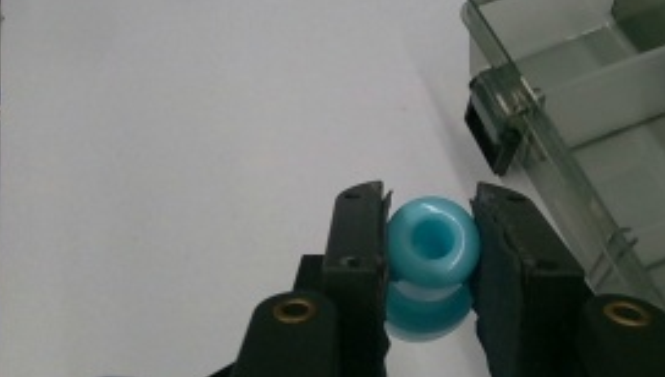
Looking at this photo, what's the depth of the spot at (64, 187) in mm? -> 231 millimetres.
Along the viewing direction, how far away is the spot at (238, 74) in mm? -> 239 millimetres.
Relative to the camera, is the spot at (62, 334) nearer than the spot at (62, 113)? -> Yep.
Which is at a greater distance from the camera, the spot at (446, 160) or the spot at (40, 40)? -> The spot at (40, 40).
From where this photo was taken, how far away is the spot at (641, 25) in mm? -> 187 millimetres.
